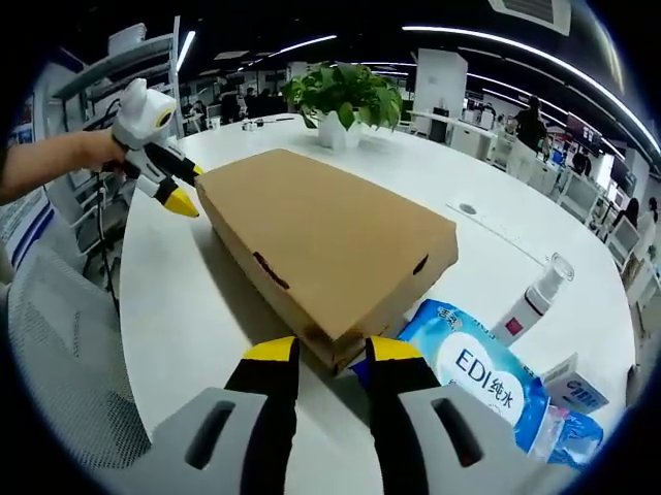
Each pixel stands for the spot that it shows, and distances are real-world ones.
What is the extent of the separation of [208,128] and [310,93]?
4.869 m

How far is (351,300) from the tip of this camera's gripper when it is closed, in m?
0.026

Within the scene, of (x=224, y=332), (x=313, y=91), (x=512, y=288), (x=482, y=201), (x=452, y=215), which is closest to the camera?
(x=224, y=332)

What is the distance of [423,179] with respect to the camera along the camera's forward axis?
0.481 metres

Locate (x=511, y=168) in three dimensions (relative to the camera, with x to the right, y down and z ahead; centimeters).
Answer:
(212.1, -88.8, 179.8)

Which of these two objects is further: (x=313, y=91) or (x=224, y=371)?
(x=313, y=91)

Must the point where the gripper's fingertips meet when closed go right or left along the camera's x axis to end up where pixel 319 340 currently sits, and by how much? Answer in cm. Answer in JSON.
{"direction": "left", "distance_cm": 1.8}

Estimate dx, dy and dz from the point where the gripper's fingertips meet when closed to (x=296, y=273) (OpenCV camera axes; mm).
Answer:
(-33, -37, 4)

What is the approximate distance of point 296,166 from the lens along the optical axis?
0.266 meters

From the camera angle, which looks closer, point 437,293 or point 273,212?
point 273,212

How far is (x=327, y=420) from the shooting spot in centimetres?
12.9

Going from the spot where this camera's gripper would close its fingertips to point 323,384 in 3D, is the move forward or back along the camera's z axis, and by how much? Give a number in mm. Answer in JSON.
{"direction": "forward", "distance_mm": 26}

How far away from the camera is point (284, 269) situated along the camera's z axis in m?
0.134

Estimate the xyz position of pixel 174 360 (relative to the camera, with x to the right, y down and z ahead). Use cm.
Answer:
(-15.7, 11.6, 15.0)

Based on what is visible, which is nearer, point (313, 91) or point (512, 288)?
point (512, 288)

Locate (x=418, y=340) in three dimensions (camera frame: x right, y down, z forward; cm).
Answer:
(6.4, 7.2, 14.0)

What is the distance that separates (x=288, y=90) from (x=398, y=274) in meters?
0.633

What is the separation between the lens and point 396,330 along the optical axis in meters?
0.193

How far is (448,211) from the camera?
371mm

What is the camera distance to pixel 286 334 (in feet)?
0.619

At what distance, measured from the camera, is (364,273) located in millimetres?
132

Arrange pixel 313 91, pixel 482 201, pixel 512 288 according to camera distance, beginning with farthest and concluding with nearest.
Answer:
pixel 313 91 > pixel 482 201 > pixel 512 288

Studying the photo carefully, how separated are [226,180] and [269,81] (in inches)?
260.21

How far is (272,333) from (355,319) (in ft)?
0.379

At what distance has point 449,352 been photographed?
0.424 feet

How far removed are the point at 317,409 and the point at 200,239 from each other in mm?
282

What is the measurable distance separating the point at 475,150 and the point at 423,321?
307.3 centimetres
